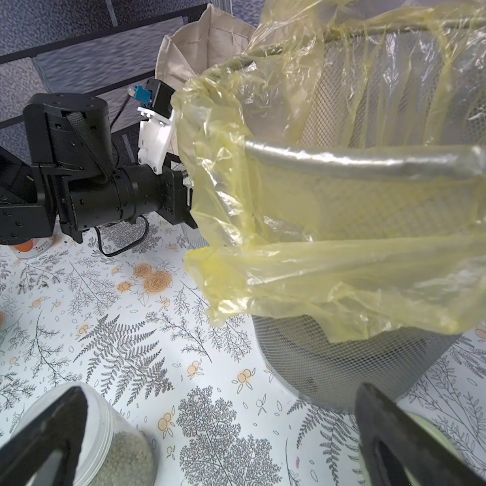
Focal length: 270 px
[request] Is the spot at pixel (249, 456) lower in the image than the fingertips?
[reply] Yes.
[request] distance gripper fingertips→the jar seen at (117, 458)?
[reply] 0.162 metres from the fingertips.
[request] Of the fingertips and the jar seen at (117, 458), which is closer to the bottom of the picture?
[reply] The jar seen at (117, 458) is nearer the bottom of the picture than the fingertips.
